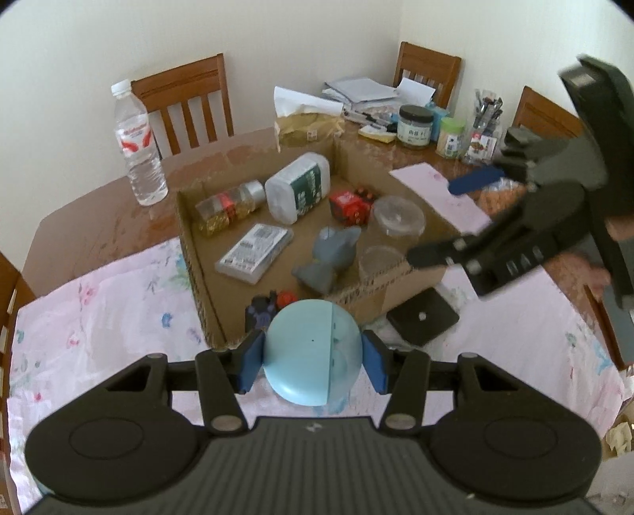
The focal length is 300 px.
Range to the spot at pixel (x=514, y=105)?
I'd say 83.1 cm.
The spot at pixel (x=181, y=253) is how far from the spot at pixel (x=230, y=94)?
102.4 cm
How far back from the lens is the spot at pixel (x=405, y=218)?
About 24.5 cm.
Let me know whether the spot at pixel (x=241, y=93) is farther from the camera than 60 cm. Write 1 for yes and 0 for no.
1
